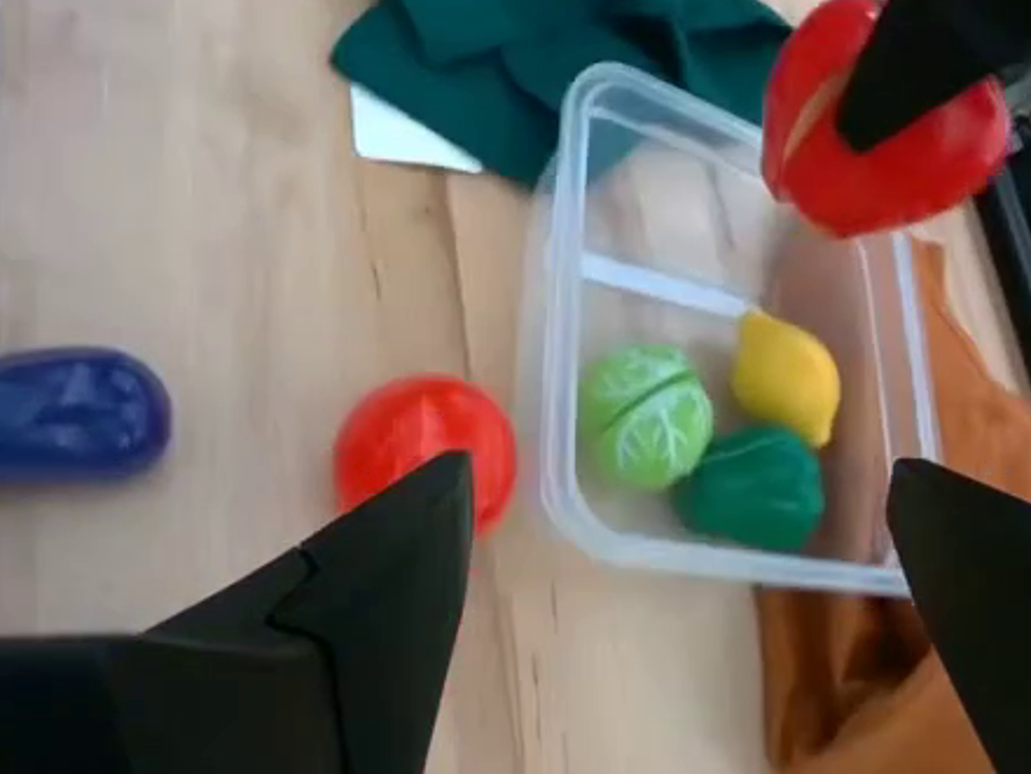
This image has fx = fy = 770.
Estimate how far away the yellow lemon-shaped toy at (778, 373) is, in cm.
30.9
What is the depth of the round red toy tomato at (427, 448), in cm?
22.0
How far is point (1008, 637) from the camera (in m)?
0.08
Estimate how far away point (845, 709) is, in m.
0.28
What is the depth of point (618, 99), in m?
0.27
